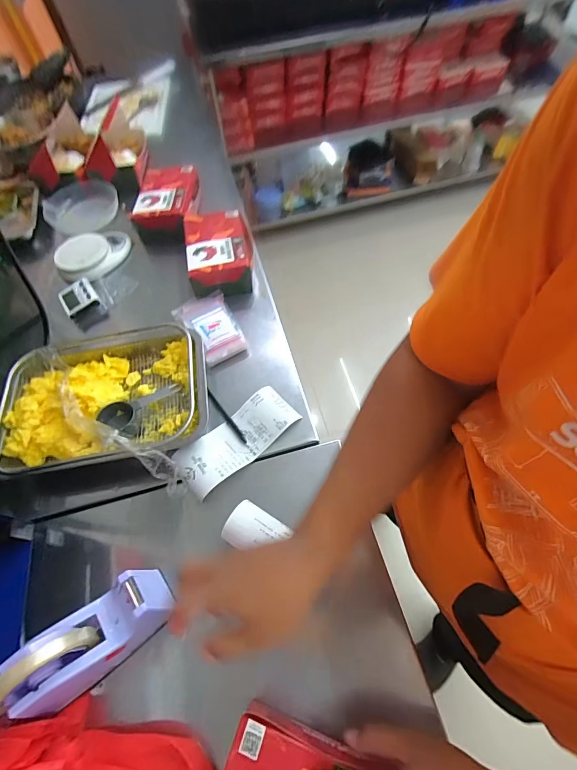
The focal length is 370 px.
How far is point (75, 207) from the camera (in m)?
0.837
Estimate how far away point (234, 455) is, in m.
0.537
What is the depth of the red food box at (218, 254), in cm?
72.0
